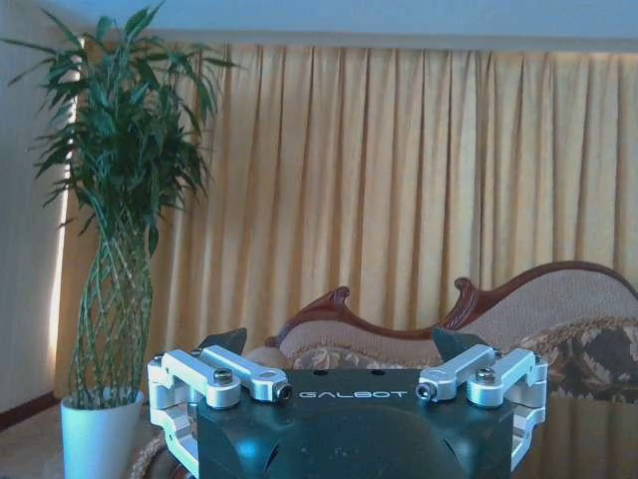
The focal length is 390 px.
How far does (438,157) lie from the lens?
91.18 inches

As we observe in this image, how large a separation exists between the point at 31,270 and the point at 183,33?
1.646 metres

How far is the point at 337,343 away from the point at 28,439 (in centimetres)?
171.9

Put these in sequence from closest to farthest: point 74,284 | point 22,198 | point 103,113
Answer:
point 103,113
point 22,198
point 74,284

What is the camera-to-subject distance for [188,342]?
2328mm

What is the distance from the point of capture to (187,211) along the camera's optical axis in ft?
7.935

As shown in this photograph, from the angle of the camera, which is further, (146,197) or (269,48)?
(269,48)

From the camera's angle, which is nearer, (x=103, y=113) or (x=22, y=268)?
(x=103, y=113)

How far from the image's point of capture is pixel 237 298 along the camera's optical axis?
240.2 cm

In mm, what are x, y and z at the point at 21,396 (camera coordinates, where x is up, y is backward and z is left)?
(-861, -2201, 1693)

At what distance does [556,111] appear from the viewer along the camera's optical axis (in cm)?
233.9

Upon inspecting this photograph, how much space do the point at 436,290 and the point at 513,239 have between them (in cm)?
57.2

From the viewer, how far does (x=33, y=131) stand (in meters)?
2.170

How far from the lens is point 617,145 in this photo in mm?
2288

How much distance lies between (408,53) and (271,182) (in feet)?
3.762

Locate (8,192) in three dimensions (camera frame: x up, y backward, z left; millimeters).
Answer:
(275, -2041, 1639)

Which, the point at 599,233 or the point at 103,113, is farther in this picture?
the point at 599,233

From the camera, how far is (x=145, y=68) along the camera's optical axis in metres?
1.844

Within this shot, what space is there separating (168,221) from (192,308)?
0.557 meters

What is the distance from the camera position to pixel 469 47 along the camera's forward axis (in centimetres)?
231.1

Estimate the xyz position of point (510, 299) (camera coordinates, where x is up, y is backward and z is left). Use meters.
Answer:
(-0.249, -1.757, -0.855)

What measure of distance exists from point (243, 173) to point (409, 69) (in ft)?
3.914

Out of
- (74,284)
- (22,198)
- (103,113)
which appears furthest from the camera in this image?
(74,284)
